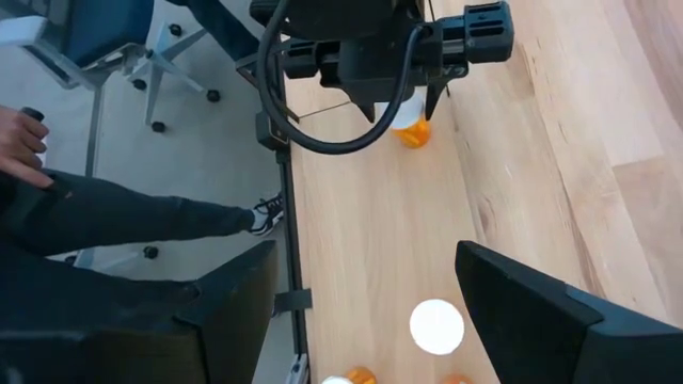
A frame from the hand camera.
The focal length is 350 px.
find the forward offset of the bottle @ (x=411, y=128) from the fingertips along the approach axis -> 10.6in.
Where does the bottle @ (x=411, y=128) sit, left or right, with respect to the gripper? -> Right.
